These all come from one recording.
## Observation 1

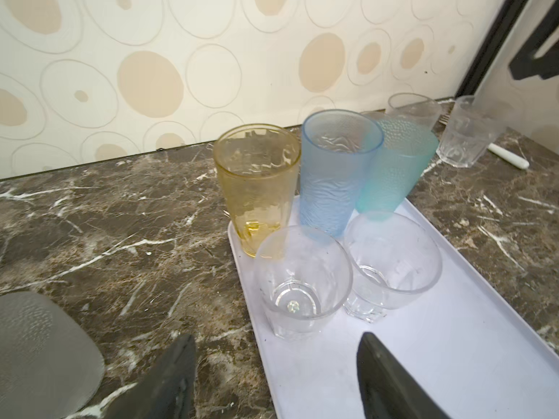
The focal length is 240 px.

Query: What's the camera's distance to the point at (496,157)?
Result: 468 millimetres
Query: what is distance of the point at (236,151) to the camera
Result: 249 millimetres
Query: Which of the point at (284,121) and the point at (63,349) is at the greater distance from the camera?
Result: the point at (284,121)
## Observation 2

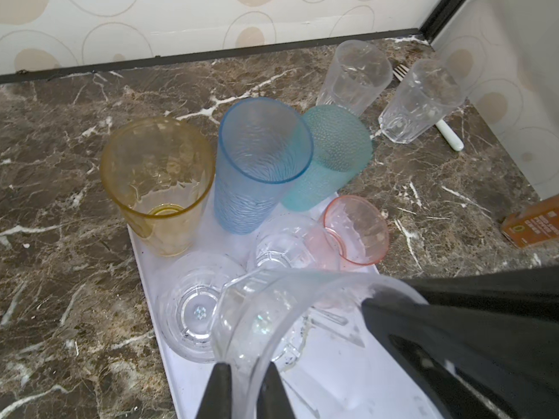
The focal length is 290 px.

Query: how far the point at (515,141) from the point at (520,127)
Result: 24 millimetres
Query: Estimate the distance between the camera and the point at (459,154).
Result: 532 millimetres
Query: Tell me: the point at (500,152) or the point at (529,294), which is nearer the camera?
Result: the point at (529,294)
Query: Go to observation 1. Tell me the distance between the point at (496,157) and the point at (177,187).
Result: 584 millimetres
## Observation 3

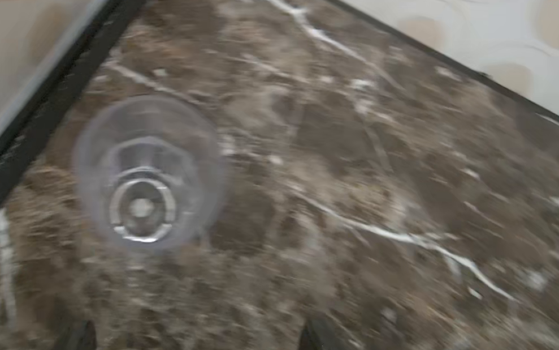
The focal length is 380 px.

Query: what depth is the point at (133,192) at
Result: 278 millimetres
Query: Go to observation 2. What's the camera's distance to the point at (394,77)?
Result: 571 millimetres
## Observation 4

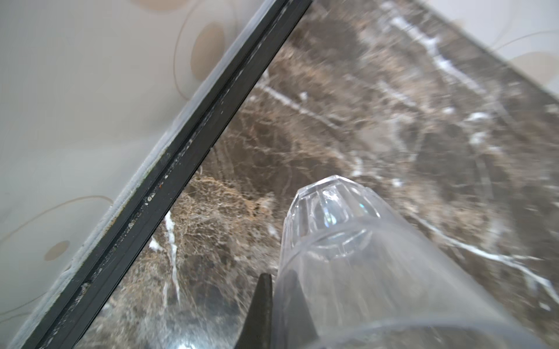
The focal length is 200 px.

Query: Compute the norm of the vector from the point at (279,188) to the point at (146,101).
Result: 138 millimetres
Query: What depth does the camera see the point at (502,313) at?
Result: 191 millimetres
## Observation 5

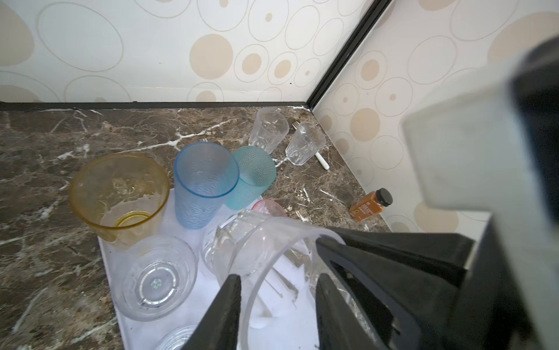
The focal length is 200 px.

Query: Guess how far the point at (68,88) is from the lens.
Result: 367 millimetres
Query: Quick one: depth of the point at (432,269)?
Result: 90 millimetres
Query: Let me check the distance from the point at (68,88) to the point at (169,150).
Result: 202 millimetres
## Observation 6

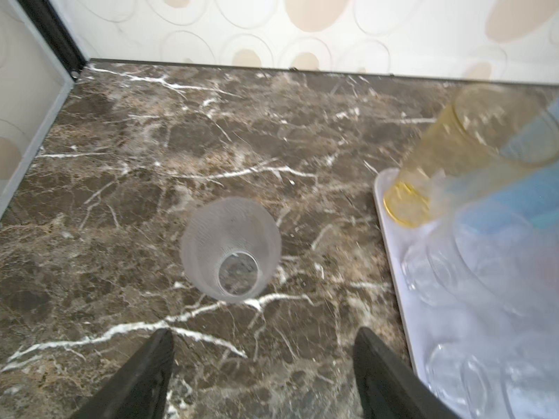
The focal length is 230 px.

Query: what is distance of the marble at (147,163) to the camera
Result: 315 millimetres
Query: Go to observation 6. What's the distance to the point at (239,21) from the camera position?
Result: 393 millimetres
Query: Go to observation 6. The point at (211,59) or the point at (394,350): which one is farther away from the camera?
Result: the point at (211,59)
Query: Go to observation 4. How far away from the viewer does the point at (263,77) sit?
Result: 199 millimetres
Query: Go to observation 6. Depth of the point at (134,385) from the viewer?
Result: 64 millimetres
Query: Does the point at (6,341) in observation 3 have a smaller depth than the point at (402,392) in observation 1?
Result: no
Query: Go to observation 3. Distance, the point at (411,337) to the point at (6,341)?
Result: 286 millimetres
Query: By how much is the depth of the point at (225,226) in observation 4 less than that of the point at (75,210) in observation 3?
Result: 84 millimetres
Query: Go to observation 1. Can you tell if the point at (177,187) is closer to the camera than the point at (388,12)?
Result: yes
